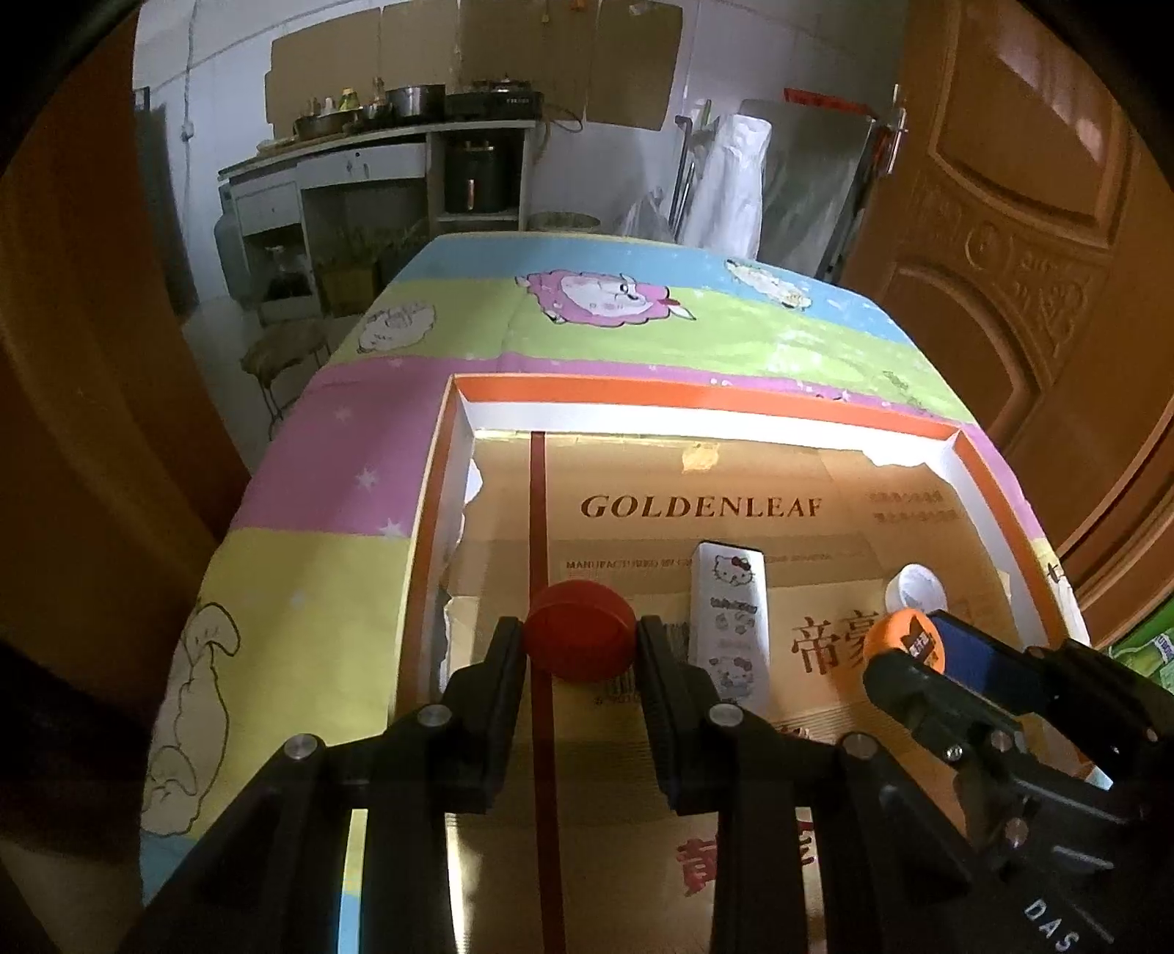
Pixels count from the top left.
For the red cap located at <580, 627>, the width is 3cm.
